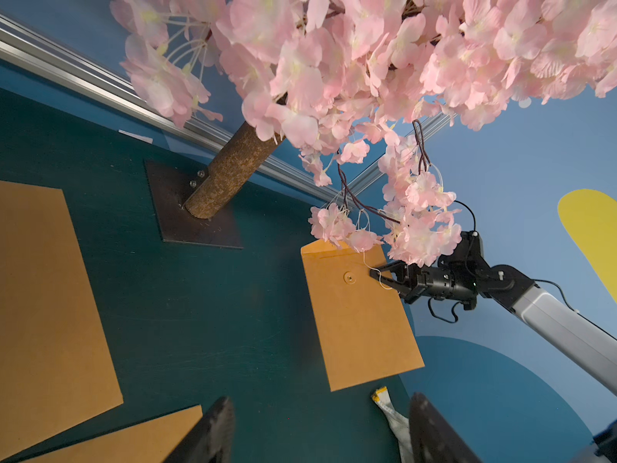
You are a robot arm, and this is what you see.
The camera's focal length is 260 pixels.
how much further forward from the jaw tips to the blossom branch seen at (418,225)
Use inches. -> Roughly 8.5 in.
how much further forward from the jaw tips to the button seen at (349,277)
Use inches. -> Roughly 14.1 in.
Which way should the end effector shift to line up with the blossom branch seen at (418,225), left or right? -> Going by the photo, right.
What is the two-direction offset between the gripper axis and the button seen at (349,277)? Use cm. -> Aligning the claw with the button seen at (349,277) in the tool frame takes 5.3 cm to the right and 17.7 cm down.
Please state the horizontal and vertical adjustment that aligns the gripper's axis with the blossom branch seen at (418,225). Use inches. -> Move the gripper 4.4 in to the right and 0.9 in down.
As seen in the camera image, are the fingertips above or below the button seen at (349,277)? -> In the camera image, the fingertips are below the button seen at (349,277).
